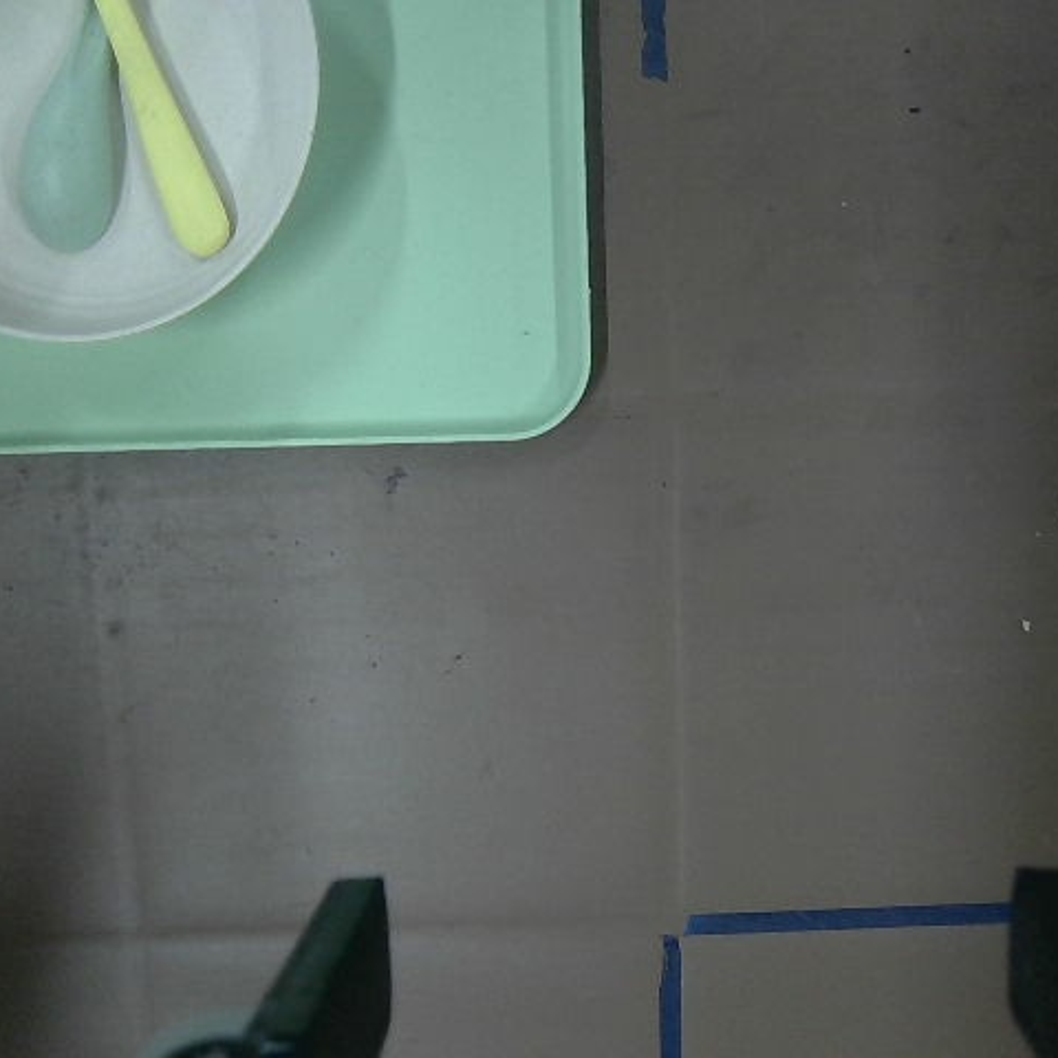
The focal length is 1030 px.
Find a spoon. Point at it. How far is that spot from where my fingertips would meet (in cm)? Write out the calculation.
Where the fingertips would meet: at (692, 898), depth ≈ 16.0 cm
Spoon: at (71, 164), depth ≈ 42.2 cm
Ahead = object depth - fingertip depth = 42.2 - 16.0 = 26.2 cm
Right of the fingertips ≈ -23.7 cm
Down from the fingertips ≈ -20.8 cm
Straight-line distance = √(ahead² + right² + down²) = √(26.2² + (-23.7)² + (-20.8)²) = 41.0 cm
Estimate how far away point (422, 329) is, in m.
0.435
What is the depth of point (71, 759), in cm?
45.3
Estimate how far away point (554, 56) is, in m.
0.423
